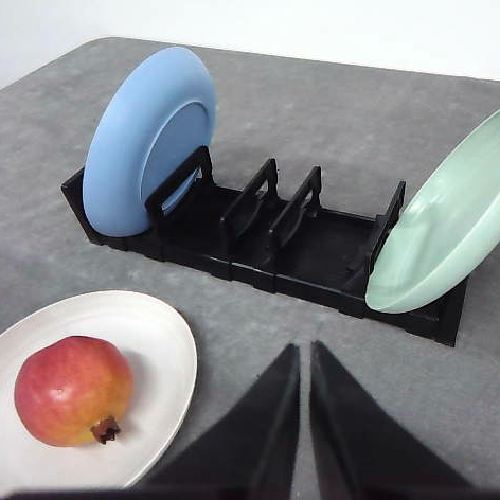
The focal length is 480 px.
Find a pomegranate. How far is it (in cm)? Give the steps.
Pixel: (74, 384)
Edges: (73, 336), (73, 445)
Apparent size = 445 - 336 = 109 px
Actual size ≈ 7.7 cm
Depth = focal length · actual size / apparent size = 480 · 7.7 / 109 = 33.9 cm
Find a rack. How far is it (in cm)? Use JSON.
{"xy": [298, 248], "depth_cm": 49.4}
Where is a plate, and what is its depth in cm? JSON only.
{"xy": [462, 211], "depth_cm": 42.5}
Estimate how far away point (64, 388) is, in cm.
33.0
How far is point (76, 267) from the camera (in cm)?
51.7
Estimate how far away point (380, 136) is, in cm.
64.3
